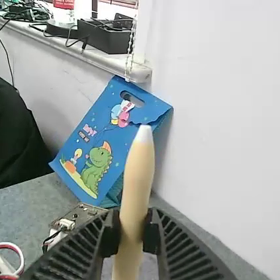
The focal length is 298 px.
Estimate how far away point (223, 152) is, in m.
0.529
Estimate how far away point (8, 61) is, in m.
1.068
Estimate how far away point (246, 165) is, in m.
0.501
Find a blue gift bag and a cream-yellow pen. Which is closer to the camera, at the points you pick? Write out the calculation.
Blue gift bag: pixel (109, 141), depth ≈ 63.6 cm
Cream-yellow pen: pixel (133, 179), depth ≈ 11.6 cm
Comparison: 11.6 < 63.6
Answer: cream-yellow pen
